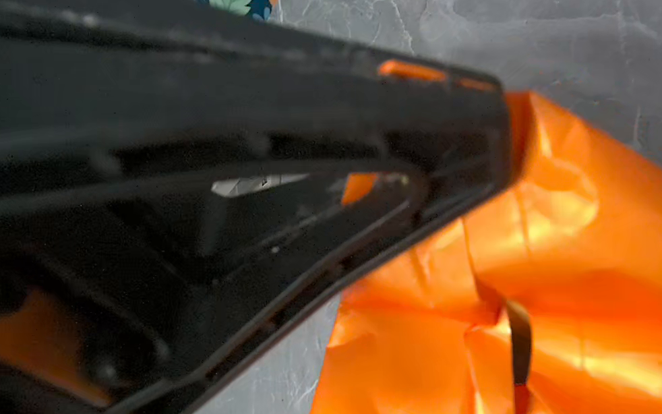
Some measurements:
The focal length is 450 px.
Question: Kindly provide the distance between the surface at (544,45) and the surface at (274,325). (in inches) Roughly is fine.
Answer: 11 in.

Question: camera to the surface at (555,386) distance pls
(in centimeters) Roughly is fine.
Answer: 9 cm.

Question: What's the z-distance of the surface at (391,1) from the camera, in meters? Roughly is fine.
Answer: 0.43 m.

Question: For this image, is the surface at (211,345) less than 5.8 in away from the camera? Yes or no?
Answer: Yes.

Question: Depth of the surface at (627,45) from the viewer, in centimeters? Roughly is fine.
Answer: 24 cm.

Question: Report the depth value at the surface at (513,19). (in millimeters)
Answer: 317 mm.

